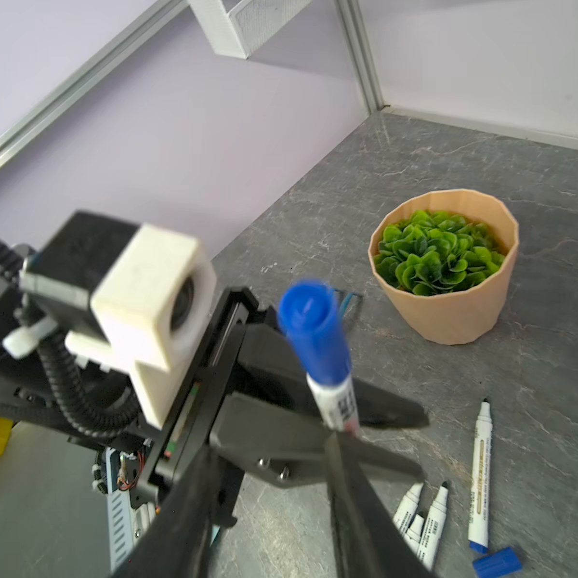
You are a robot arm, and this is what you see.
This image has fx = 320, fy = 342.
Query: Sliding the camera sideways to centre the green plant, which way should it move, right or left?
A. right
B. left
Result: A
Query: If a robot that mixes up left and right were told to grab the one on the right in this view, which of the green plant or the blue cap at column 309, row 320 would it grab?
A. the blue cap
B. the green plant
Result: A
